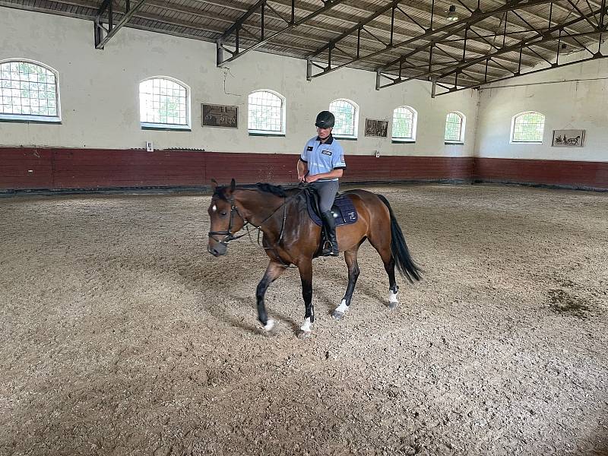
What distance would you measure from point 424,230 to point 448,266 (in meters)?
2.53

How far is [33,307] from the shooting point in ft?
12.7

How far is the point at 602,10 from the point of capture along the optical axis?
11391 mm

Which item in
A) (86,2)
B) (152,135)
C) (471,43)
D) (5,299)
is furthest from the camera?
(471,43)

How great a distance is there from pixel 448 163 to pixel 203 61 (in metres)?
13.8

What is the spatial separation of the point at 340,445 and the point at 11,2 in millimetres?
13230

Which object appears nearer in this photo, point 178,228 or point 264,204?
point 264,204

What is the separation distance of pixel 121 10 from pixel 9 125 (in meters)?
4.39

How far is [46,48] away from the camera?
11086 millimetres

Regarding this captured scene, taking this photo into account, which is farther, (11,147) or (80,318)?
(11,147)

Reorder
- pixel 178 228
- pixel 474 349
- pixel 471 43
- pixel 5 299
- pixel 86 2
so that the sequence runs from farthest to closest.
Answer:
pixel 471 43
pixel 86 2
pixel 178 228
pixel 5 299
pixel 474 349

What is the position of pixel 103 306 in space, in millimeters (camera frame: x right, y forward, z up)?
(-1964, 3965, -771)

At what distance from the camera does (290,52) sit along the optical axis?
15359 mm

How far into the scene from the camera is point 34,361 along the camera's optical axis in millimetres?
2908

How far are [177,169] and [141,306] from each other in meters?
10.5

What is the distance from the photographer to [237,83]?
14.4 m

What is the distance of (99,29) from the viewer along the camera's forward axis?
38.1ft

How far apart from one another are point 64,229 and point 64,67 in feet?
21.7

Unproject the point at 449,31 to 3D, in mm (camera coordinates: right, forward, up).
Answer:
(5139, 14273, 6936)

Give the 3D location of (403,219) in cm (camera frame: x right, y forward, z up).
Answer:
(232, 938, 20)

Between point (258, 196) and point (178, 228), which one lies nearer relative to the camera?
point (258, 196)

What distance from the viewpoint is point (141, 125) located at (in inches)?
507

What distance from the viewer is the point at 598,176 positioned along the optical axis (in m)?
18.0
